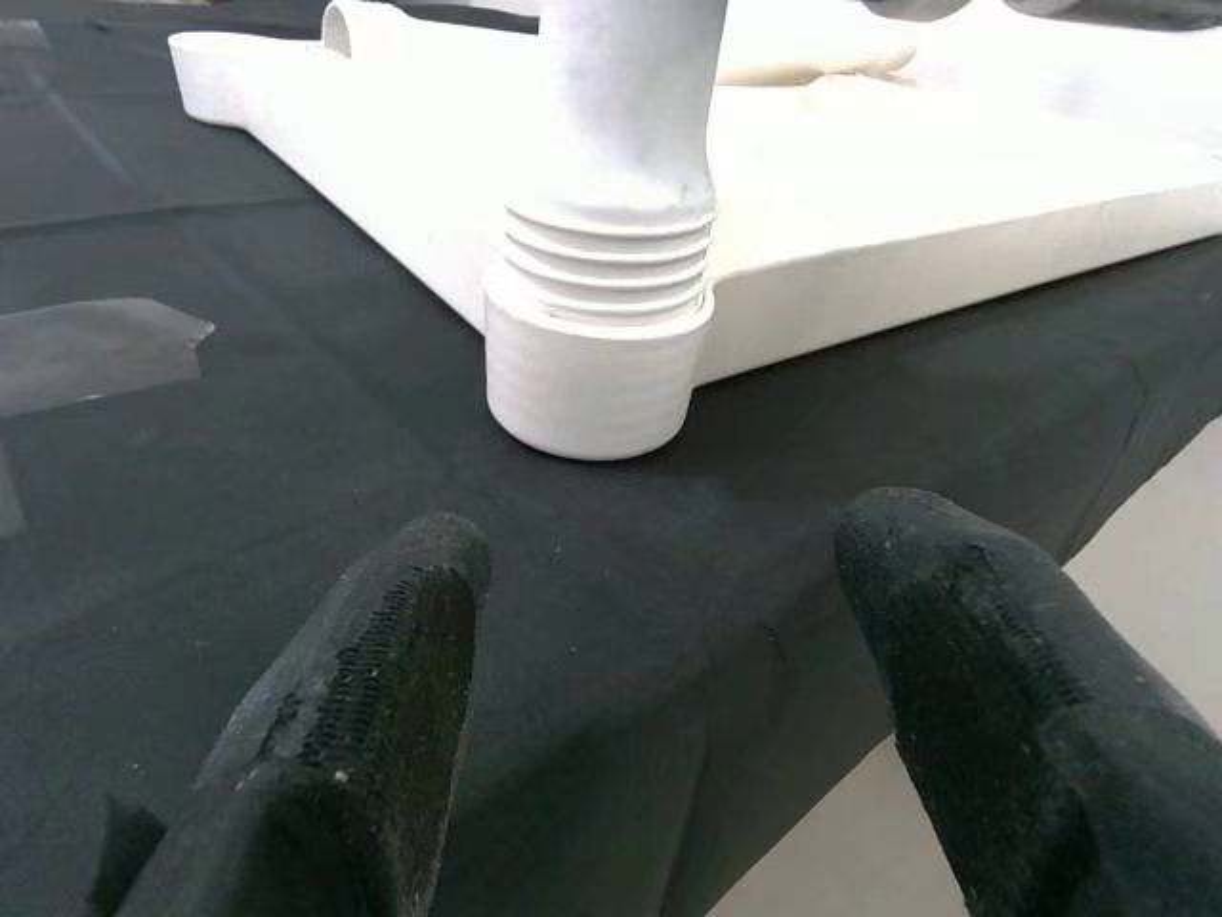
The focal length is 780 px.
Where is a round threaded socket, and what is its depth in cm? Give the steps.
Pixel: (596, 365)
Opposite edges: (487, 368), (691, 379)
Size in the image = √((691 − 487)² + (379 − 368)²) = 204 px
Physical size ≈ 5.1 cm
Distance from the camera = focal length × physical size / size in the image = 780 × 5.1 / 204 = 19.5 cm
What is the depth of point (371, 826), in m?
0.059
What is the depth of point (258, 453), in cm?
19.1
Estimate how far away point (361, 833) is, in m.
0.058
